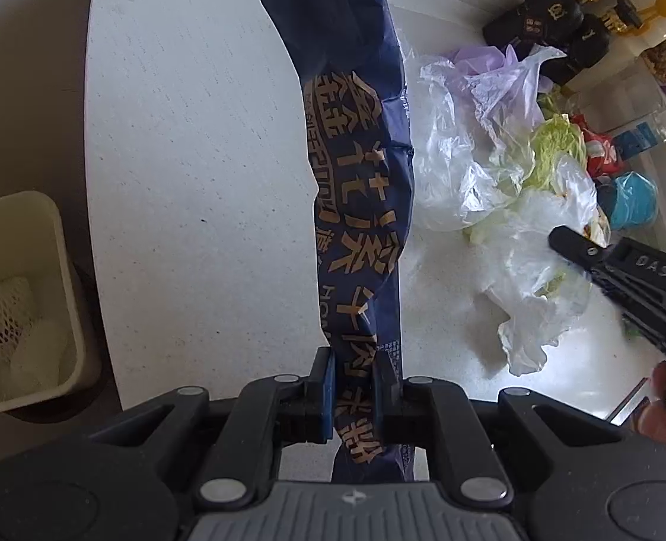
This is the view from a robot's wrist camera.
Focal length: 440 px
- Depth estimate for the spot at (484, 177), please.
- about 10.1 inches
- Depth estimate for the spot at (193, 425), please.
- about 3.1 inches
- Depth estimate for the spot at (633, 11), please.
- about 12.2 inches
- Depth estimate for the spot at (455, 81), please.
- about 10.6 inches
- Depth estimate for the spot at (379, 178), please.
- about 4.2 inches
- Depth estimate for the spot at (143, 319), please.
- about 7.2 inches
